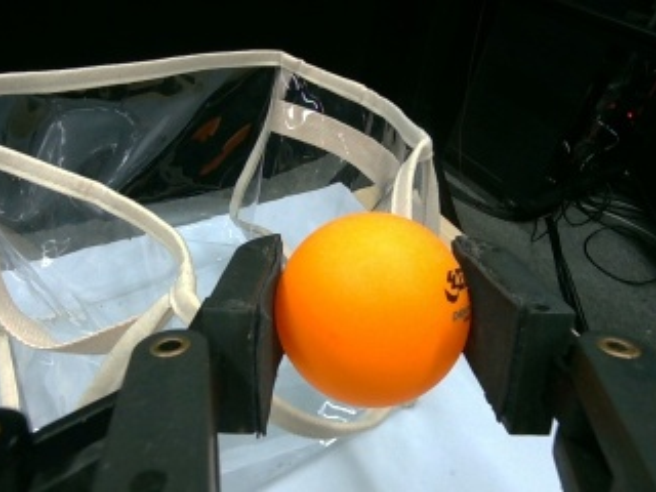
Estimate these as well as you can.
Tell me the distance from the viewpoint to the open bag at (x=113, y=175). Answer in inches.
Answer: Close to 12.0 in.
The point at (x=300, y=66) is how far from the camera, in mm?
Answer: 330 mm.
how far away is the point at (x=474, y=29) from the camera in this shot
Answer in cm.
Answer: Close to 129.3 cm.
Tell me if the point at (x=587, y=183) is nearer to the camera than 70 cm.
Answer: no
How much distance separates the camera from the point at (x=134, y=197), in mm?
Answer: About 328 mm from the camera.
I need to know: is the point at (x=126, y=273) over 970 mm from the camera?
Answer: no
